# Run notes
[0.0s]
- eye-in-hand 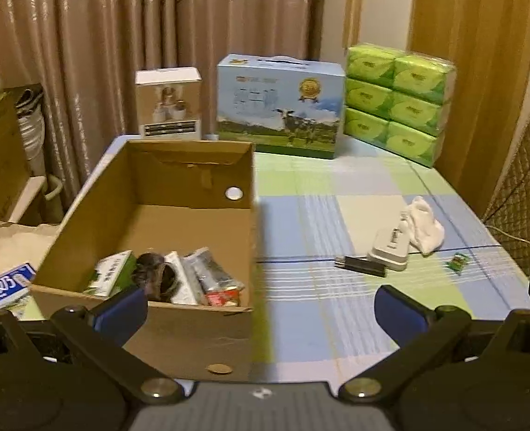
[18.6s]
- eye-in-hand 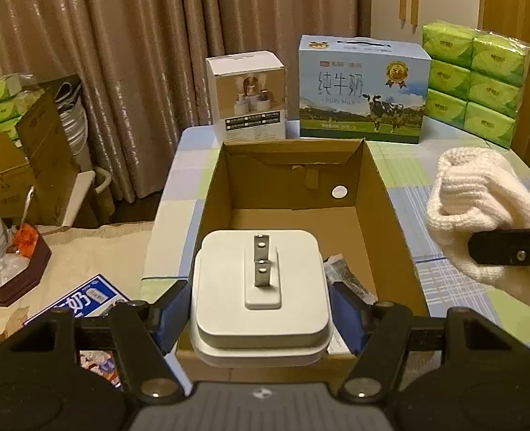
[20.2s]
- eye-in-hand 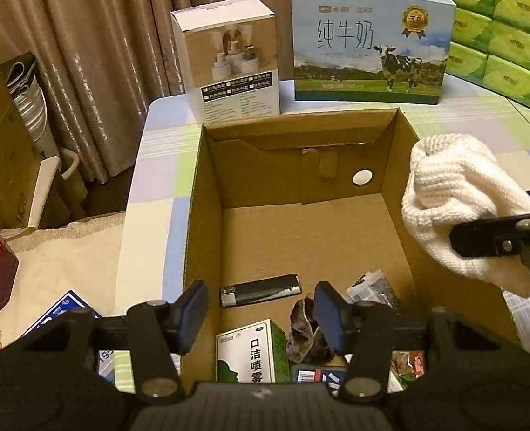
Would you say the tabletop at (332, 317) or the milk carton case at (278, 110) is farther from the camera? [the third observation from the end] The milk carton case, by depth.
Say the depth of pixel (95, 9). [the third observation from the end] Approximately 127.1 cm.
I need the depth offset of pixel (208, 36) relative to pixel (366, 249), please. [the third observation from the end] Pixel (208, 36) sits 89.7 cm further back.
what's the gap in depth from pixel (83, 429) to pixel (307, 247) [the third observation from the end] Something like 50.1 cm.
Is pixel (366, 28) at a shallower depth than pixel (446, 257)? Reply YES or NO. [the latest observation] NO
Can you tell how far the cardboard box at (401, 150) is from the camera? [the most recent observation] 34.9 cm from the camera.
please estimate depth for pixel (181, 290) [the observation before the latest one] 13.2 cm or so.
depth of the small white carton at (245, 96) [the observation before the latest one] Its depth is about 62.3 cm.
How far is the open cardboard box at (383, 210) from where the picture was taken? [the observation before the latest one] It's roughly 41.2 cm from the lens.
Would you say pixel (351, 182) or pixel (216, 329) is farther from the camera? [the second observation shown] Pixel (351, 182) is deeper.
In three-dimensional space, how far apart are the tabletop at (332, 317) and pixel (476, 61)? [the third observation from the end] That's roughly 86.3 cm.
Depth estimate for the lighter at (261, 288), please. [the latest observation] The depth is 35.1 cm.
